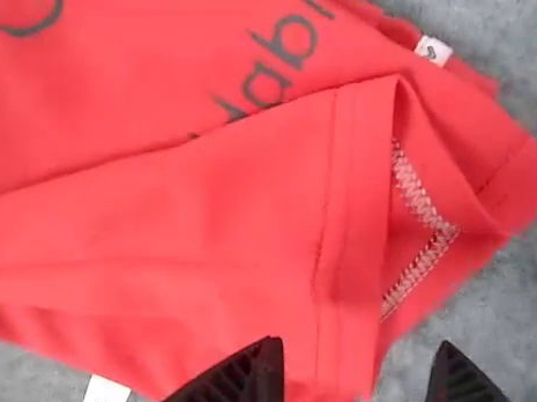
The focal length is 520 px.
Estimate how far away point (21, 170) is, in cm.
18.8
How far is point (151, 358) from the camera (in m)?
0.21
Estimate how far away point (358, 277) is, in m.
0.18
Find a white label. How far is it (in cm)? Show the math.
Position in the image: (105, 395)
Endpoints: (86, 389), (125, 401)
Size in the image = √((125 − 86)² + (401 − 389)²) = 41 px
Real size ≈ 1.6 cm
Distance from the camera = focal length × real size ÷ size in the image = 520 × 1.6 ÷ 41 = 20.3 cm
